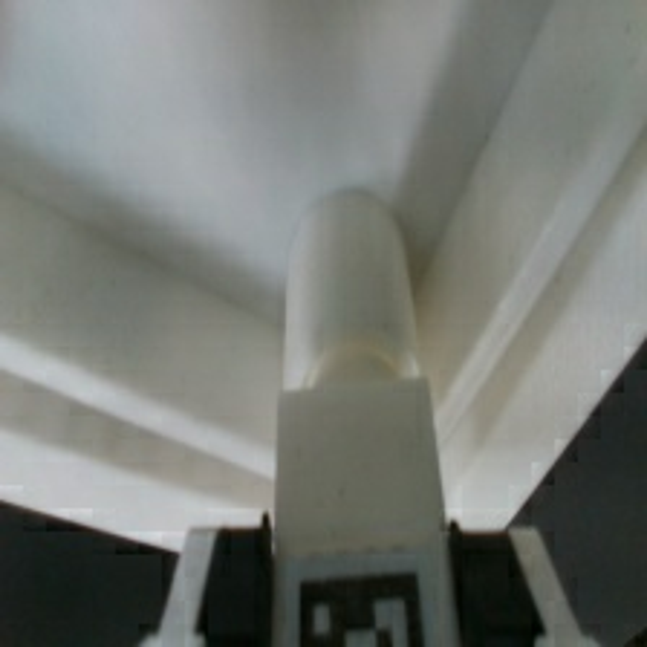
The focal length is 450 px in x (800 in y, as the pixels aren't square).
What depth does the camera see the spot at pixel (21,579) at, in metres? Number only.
0.203
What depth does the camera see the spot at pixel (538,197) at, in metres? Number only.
0.095
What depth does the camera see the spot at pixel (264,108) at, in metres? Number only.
0.110
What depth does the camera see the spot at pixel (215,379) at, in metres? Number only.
0.123
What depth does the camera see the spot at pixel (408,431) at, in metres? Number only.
0.076
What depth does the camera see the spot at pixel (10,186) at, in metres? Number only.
0.117
